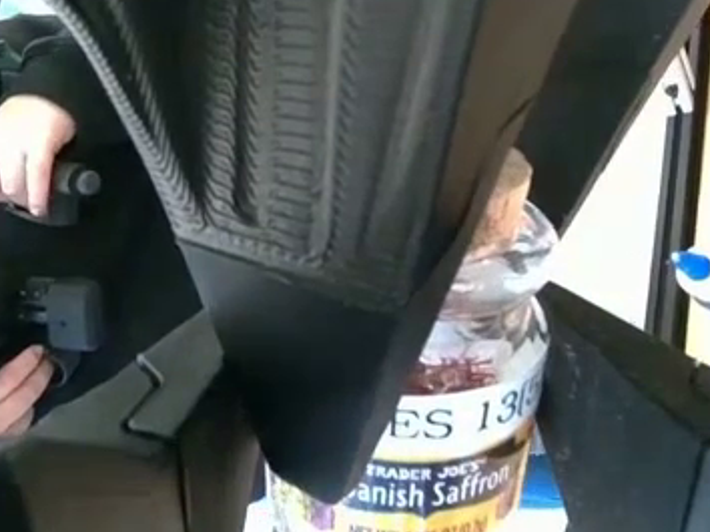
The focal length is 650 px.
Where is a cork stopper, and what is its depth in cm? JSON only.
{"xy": [510, 203], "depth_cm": 7.8}
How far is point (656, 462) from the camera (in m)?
0.067
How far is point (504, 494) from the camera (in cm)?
8.9
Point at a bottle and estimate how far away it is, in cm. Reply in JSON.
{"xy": [430, 504], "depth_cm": 8.3}
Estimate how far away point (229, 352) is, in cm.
7.5
